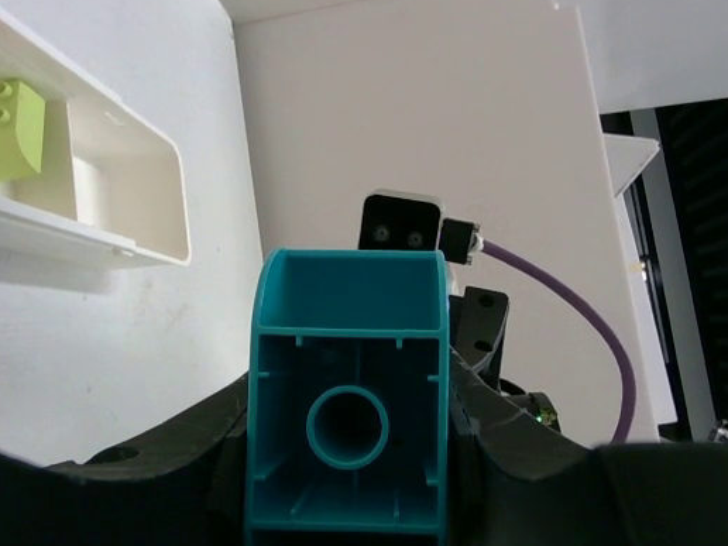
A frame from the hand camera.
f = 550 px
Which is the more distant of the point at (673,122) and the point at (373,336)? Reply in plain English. The farther one is the point at (673,122).
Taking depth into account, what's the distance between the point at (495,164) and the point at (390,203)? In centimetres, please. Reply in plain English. roughly 59.5cm
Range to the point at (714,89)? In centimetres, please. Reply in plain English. Its depth is about 135.9cm.
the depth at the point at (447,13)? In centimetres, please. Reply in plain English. 87.4cm from the camera.
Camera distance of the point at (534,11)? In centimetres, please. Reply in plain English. Depth: 85.9cm.
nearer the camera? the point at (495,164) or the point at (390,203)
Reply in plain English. It's the point at (390,203).
